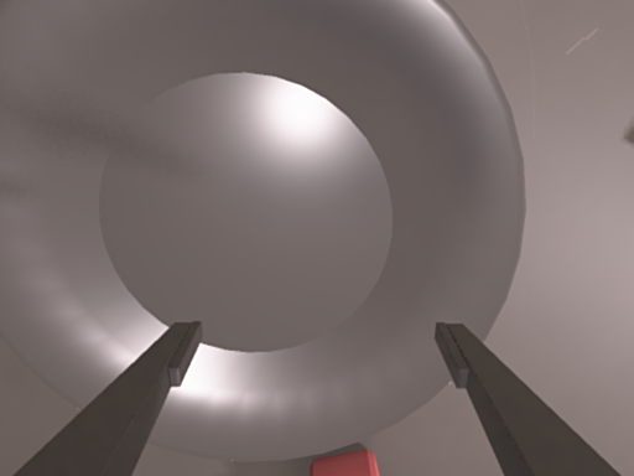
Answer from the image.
* **gripper tip distance to the plate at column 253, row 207:** 3 in.
* **EE-frame vertical error the spot at column 431, row 52:** 3 in up.
* **fingertips to the spot at column 581, row 68:** 5 in.
* **the spot at column 61, row 295 along-axis offset from fingertips:** 2 in.
* **fingertips to the spot at column 431, row 52 along approach axis:** 2 in.
* **the spot at column 61, row 295 lateral displacement relative to the gripper:** 4 in left.
